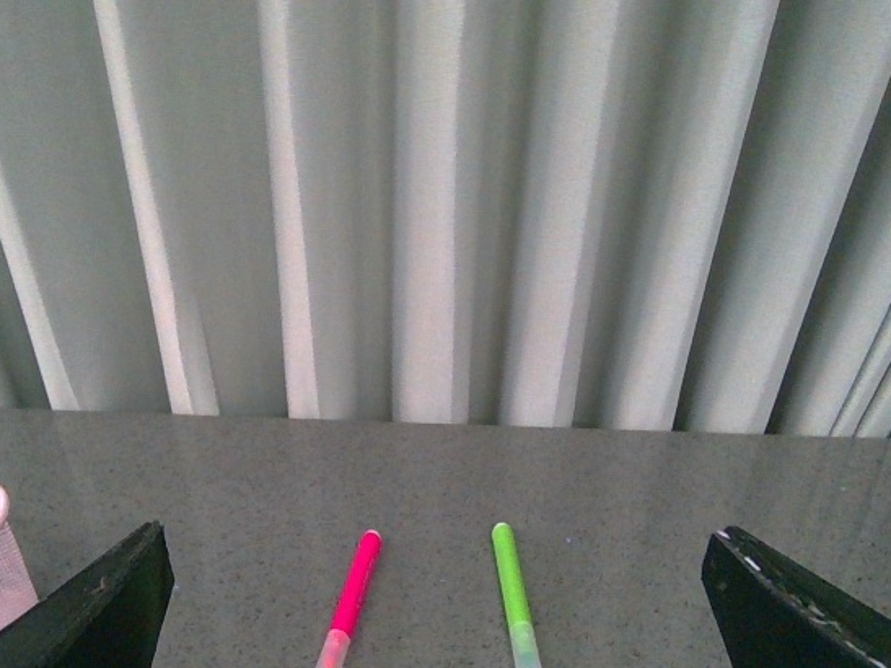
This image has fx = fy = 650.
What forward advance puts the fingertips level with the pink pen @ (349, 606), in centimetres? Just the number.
22.4
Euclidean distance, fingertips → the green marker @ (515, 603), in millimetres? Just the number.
353
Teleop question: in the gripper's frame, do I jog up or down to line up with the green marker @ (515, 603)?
down
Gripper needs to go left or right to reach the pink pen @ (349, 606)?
left
